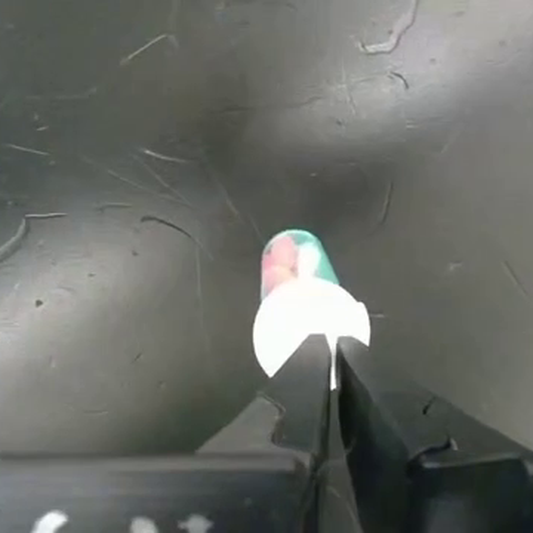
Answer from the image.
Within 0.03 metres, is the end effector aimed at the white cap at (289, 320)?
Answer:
Yep.
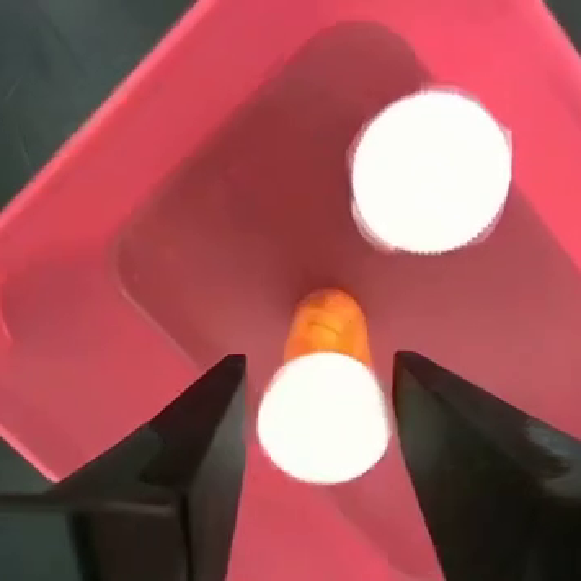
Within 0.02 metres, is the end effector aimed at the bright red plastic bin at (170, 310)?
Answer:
Nope.
